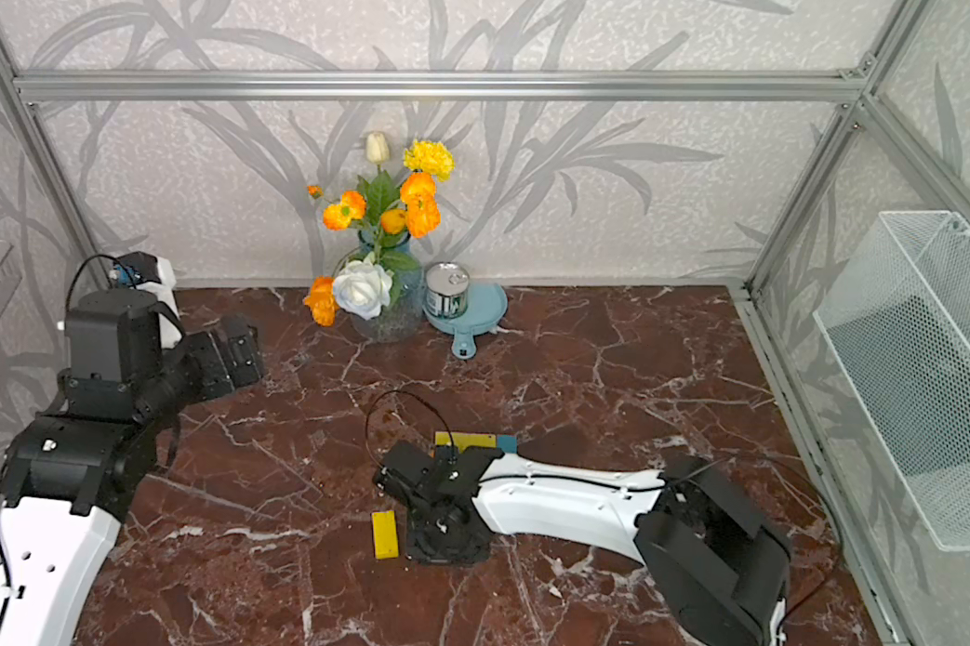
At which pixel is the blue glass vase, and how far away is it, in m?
(382, 250), 1.016 m
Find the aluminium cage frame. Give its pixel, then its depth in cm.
(41, 87), 95.1 cm
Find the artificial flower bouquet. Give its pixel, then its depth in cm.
(400, 199), 78.6 cm
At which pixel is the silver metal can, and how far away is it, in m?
(446, 280), 1.163 m
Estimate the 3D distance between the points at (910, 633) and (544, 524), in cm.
64.5
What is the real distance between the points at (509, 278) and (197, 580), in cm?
73.9
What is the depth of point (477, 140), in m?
1.06
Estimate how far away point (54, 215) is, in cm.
110.2
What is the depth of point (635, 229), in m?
1.19
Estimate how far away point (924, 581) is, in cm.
88.8
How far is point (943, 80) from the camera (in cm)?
85.5
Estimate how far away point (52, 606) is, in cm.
42.3
